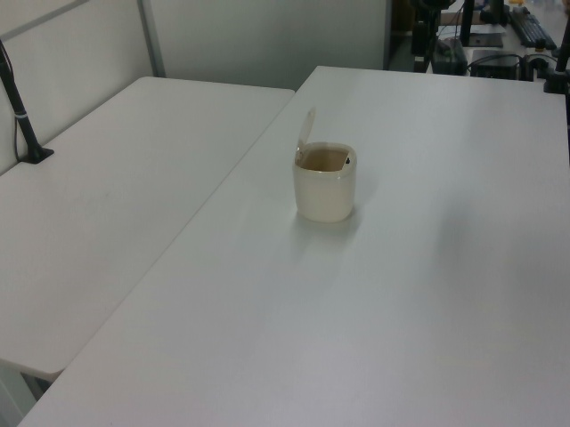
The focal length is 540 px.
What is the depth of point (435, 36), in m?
1.08
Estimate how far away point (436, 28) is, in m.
1.06
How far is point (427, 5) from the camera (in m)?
0.97
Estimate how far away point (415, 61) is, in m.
1.03
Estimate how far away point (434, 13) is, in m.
1.01
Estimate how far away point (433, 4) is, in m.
0.96
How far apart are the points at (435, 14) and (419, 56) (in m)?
0.09
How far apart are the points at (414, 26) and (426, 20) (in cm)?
3.1
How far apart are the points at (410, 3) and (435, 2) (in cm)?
4.8
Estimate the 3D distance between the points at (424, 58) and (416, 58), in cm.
1.5
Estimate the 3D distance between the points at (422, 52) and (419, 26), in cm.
4.8
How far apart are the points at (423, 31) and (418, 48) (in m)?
0.04
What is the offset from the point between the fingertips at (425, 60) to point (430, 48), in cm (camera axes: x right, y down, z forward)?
1.7, -3.0, 2.5
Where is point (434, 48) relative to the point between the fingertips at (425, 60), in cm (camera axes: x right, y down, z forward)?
2.4, -3.0, 2.2
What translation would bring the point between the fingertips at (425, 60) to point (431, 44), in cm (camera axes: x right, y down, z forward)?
1.7, -3.7, 1.9
